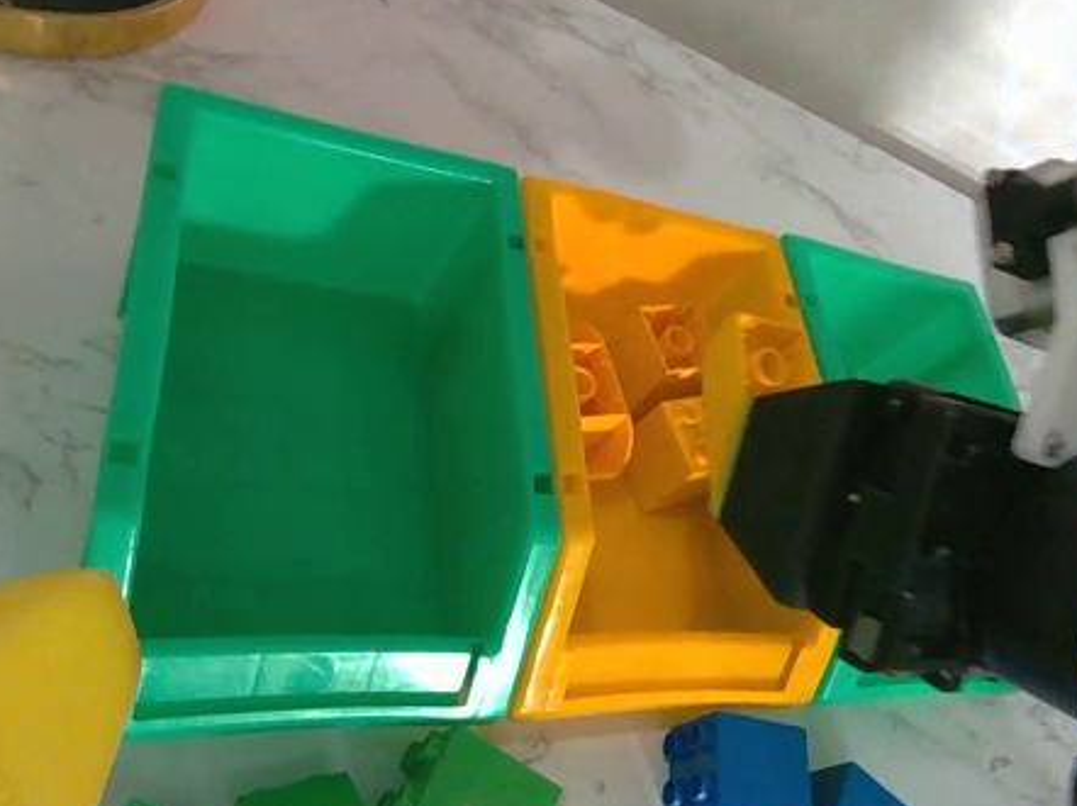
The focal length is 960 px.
(1) One statement says the orange bin located at (720, 639) is right of the image centre; another says it is left. Which should be rejected, the second or the first? Return JSON.
Solution: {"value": "the second"}
(2) With 12 o'clock as straight ahead, which is closer to the direction of the green bin located at (325, 524) for a viewer in front of the camera looking back at it: 3 o'clock or 9 o'clock? Return JSON.
Solution: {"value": "3 o'clock"}
